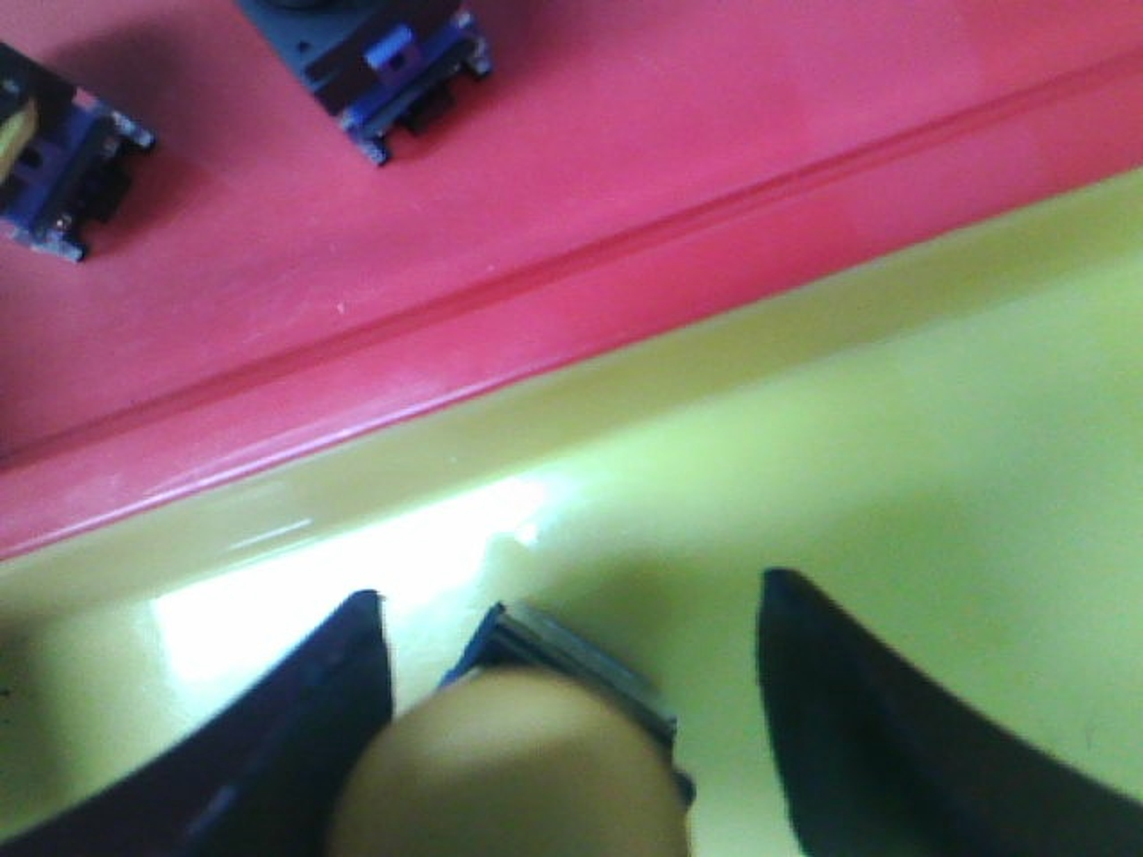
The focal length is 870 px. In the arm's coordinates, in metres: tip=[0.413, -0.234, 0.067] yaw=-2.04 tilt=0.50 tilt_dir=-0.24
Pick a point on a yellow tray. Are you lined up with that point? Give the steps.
Yellow tray: at (911, 429)
Where the gripper would land: (582, 647)
Offset right in the image ~ 0.058 m
Offset up in the image ~ 0.032 m
Image right, in the arm's axes = (cos(yaw), sin(yaw)) = (cos(-2.04), sin(-2.04)) = (-0.452, -0.892)
Image up, in the arm's axes = (-sin(yaw), cos(yaw)) = (0.892, -0.452)
Move = offset right * image right + offset up * image up = 0.058 * (-0.452, -0.892) + 0.032 * (0.892, -0.452) = (0.002, -0.066) m
Target = tip + move = (0.413, -0.234) + (0.002, -0.066) = (0.415, -0.300) m
Distance to move = sqrt(0.002**2 + (-0.066)**2) = 0.066 m
Lined up (within 0.02 m)? 0.066 >= 0.02, so no
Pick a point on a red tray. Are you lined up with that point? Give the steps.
Red tray: at (661, 165)
Where the gripper would land: (582, 647)
Offset right in the image ~ 0.013 m
Offset up in the image ~ 0.087 m
Image right, in the arm's axes = (cos(yaw), sin(yaw)) = (cos(-2.04), sin(-2.04)) = (-0.452, -0.892)
Image up, in the arm's axes = (-sin(yaw), cos(yaw)) = (0.892, -0.452)
Move = offset right * image right + offset up * image up = 0.013 * (-0.452, -0.892) + 0.087 * (0.892, -0.452) = (0.072, -0.051) m
Target = tip + move = (0.413, -0.234) + (0.072, -0.051) = (0.485, -0.285) m
Distance to move = sqrt(0.072**2 + (-0.051)**2) = 0.088 m
Lined up (within 0.02 m)? 0.088 >= 0.02, so no
